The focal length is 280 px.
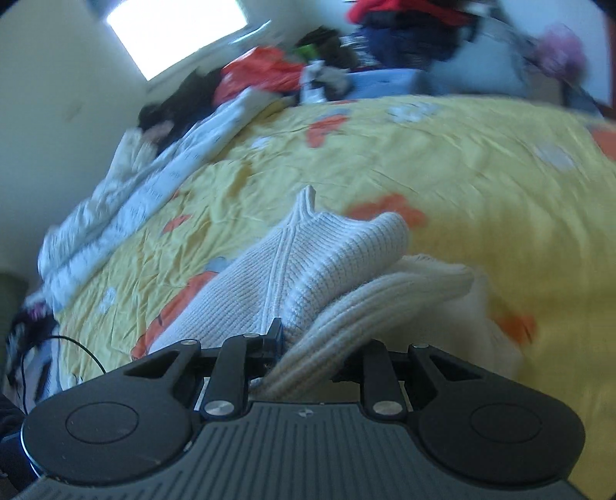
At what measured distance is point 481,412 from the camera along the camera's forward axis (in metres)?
0.05

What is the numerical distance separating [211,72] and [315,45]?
1.53m

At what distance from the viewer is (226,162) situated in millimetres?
621

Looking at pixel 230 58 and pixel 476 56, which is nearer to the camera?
pixel 476 56

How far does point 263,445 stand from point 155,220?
2.322 ft

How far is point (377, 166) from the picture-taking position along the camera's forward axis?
0.41 metres

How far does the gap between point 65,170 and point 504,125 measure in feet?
8.00

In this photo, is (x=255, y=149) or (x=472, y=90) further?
(x=472, y=90)

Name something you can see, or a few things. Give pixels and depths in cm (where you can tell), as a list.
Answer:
- white printed quilt (154, 181): 68.3 cm
- yellow bedspread (442, 161): 36.0 cm
- cream knitted sweater (315, 262)
- bright window (177, 35)

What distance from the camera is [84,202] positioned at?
2.229 ft

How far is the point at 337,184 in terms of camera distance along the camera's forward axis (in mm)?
428

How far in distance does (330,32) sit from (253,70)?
1.83 m

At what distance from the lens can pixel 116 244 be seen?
653 millimetres

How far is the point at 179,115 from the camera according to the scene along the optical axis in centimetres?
101.5

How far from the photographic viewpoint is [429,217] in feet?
1.02

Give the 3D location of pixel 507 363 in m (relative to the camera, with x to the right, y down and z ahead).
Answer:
(0.154, 0.081, 0.165)

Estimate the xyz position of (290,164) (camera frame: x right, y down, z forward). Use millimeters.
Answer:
(-23, -174, 529)

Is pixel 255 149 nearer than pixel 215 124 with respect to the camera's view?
Yes
